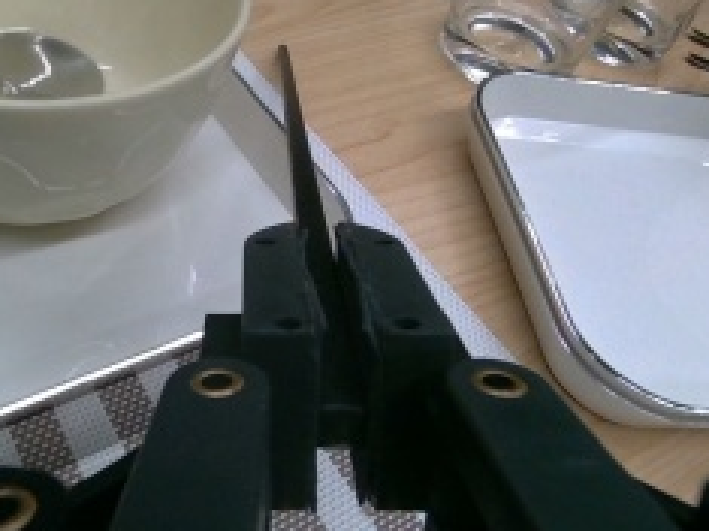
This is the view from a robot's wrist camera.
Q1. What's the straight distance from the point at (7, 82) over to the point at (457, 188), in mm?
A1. Estimated: 162mm.

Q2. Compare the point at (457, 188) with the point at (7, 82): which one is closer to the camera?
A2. Looks like the point at (7, 82).

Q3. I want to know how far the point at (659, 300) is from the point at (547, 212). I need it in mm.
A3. About 47mm, straight-line.

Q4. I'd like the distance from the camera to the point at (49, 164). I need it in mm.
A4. 144mm from the camera.

